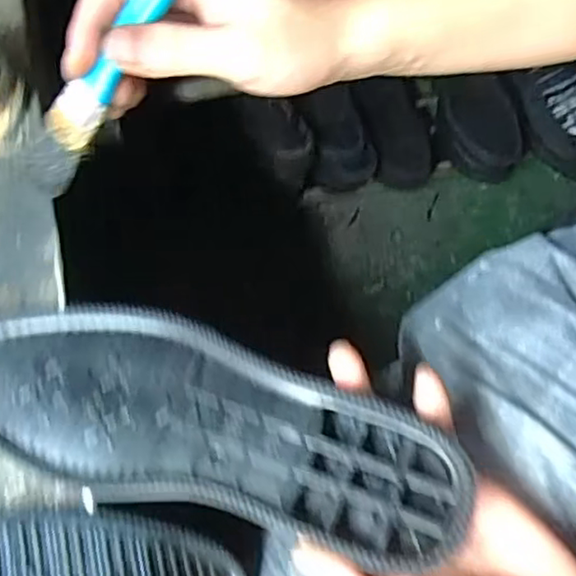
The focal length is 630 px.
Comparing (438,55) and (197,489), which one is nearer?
(197,489)

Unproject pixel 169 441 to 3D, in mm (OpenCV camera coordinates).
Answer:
(-61, 77, 324)

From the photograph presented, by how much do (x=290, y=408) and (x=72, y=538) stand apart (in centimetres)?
12.6

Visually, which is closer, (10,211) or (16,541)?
(16,541)

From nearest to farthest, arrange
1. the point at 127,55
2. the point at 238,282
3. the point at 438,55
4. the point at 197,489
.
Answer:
the point at 127,55 → the point at 197,489 → the point at 438,55 → the point at 238,282

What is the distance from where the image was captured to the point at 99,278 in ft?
3.40

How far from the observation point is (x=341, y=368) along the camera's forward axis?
0.33m

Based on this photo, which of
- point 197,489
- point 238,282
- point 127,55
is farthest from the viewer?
point 238,282

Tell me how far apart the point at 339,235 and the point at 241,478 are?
2.800 feet

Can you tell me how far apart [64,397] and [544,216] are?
105.3cm

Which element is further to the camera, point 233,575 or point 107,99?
point 233,575

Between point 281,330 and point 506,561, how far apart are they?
2.676 ft

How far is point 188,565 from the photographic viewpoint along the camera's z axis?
1.078ft

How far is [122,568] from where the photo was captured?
1.044ft

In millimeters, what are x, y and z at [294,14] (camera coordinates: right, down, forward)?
(3, -133, 295)

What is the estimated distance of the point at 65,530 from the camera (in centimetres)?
31.7

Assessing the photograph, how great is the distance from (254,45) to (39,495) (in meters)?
0.25

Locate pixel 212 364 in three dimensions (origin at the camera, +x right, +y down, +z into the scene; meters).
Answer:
(-0.041, 0.040, 0.337)

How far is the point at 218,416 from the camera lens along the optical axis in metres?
0.32

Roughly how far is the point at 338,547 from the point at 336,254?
0.87m

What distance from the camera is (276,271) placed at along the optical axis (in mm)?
1122

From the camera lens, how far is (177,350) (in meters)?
0.34
